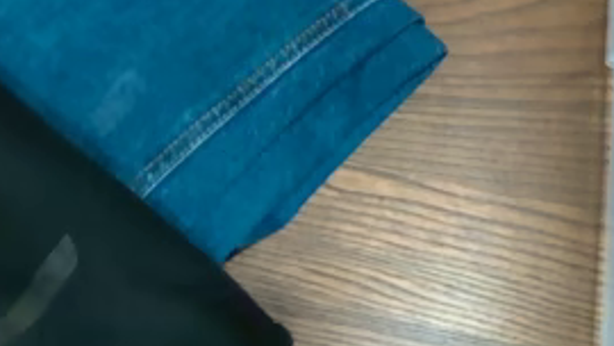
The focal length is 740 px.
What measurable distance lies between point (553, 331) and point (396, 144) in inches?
4.79

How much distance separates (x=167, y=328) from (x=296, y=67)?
13.1 cm

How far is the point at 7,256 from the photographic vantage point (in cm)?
32.0

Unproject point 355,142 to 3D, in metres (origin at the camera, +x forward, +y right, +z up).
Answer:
(0.379, 0.026, 0.016)

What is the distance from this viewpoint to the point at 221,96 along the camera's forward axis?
1.126ft

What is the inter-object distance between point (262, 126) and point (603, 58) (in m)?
0.196

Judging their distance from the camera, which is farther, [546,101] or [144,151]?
[546,101]

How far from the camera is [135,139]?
341mm

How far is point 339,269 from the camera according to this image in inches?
14.45

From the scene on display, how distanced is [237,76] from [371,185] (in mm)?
89

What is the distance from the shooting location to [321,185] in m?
0.379

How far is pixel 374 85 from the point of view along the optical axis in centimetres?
36.7

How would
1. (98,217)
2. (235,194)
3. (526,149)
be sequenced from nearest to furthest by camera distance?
(98,217) < (235,194) < (526,149)

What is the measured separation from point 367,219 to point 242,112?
0.085m

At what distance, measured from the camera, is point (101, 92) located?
1.133 ft

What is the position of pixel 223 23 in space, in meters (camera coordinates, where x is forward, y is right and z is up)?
(0.352, -0.038, 0.071)

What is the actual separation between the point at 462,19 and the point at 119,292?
23.0 cm

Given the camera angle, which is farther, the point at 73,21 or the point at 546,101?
the point at 546,101

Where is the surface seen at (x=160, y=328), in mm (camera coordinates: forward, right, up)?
(306, -58, -62)

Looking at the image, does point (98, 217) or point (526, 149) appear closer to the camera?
point (98, 217)

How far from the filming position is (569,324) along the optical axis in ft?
1.166

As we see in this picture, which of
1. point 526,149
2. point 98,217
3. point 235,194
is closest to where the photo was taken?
point 98,217

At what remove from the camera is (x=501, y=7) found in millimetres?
404
